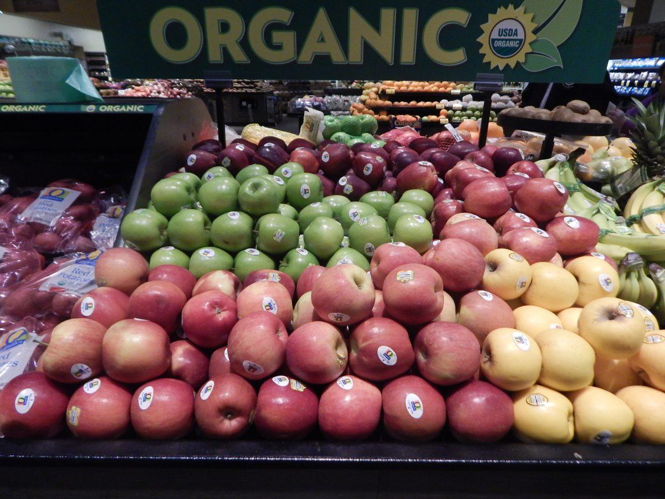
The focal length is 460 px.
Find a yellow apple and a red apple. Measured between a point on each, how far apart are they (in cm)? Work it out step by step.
Yellow apple: pixel (612, 327), depth ≈ 55.8 cm
Red apple: pixel (136, 350), depth ≈ 53.5 cm
Offset across the image ≈ 56.3 cm
Depth offset = 55.8 - 53.5 = 2.3 cm
Total distance = √(offset across the image² + depth offset²) = √(56.3² + 2.3²) = 56.3 cm
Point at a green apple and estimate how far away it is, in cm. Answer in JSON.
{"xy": [144, 229], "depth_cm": 74.5}
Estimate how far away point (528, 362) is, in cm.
53.7
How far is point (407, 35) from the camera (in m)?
0.90
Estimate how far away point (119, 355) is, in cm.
53.1
